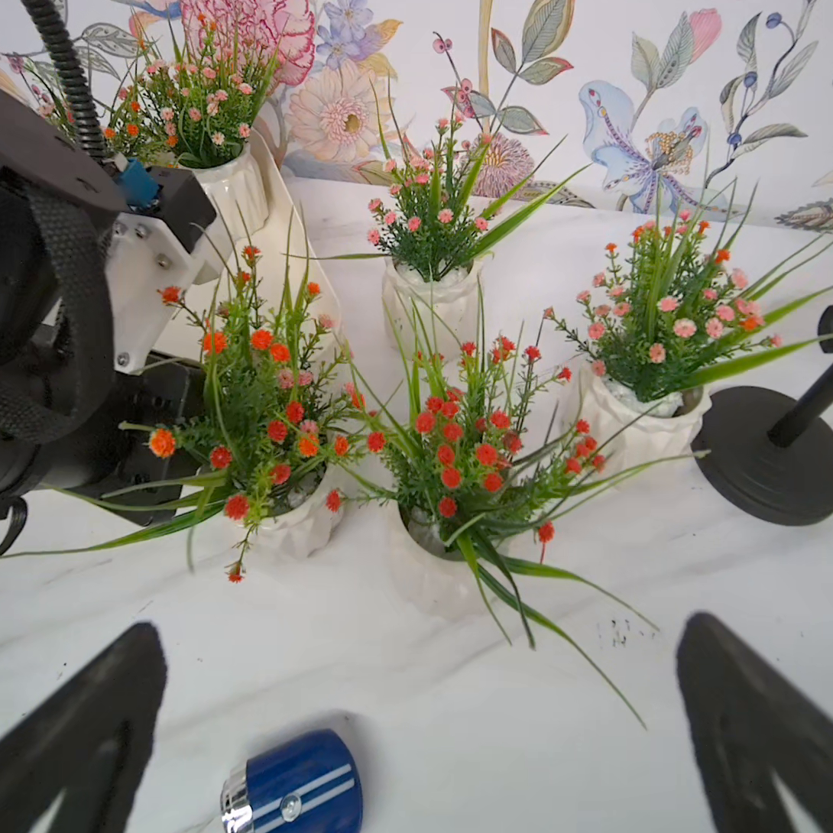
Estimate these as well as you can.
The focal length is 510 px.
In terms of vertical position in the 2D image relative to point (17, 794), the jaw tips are further up.
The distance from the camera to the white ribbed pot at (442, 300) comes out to 17 inches.
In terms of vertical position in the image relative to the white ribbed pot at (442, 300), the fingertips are further down.
